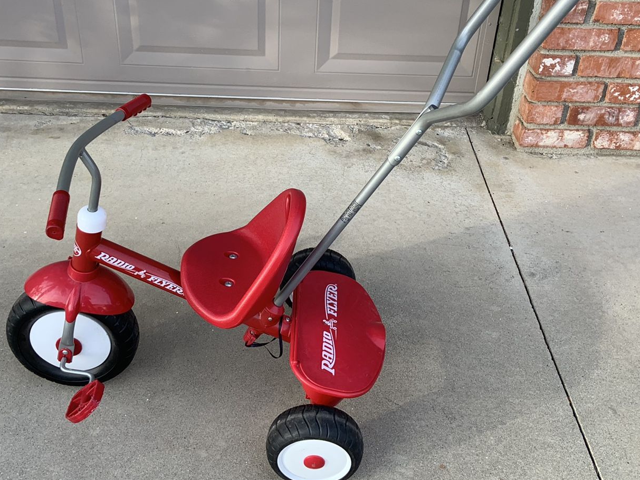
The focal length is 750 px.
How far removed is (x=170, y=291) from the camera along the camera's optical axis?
2.04 meters

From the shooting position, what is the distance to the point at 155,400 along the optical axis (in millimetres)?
2141

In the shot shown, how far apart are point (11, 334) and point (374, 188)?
106cm

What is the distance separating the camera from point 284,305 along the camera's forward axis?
6.79 ft

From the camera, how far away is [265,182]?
10.1 feet

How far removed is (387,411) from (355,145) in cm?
153

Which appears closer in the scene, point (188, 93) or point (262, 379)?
point (262, 379)

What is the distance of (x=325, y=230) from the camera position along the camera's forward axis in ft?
9.15

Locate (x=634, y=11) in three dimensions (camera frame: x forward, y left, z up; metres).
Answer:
(3.01, -1.27, 0.92)

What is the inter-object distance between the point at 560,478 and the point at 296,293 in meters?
0.84

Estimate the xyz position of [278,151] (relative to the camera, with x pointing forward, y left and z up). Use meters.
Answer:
(3.31, 0.18, 0.39)

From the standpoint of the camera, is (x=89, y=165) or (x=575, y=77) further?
(x=575, y=77)

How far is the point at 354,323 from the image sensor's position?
80.9 inches

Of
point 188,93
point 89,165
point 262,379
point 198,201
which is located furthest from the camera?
point 188,93

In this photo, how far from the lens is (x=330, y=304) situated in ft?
6.86

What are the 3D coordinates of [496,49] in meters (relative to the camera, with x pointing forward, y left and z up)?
(3.42, -0.81, 0.87)

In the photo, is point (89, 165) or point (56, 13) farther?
point (56, 13)

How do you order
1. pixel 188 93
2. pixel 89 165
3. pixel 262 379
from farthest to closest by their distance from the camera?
pixel 188 93, pixel 262 379, pixel 89 165

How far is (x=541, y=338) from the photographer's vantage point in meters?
2.42

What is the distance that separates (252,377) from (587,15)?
1977 mm

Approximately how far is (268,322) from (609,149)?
2064 millimetres

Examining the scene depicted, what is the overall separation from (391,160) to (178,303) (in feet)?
3.26

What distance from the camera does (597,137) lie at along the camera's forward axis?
334 cm
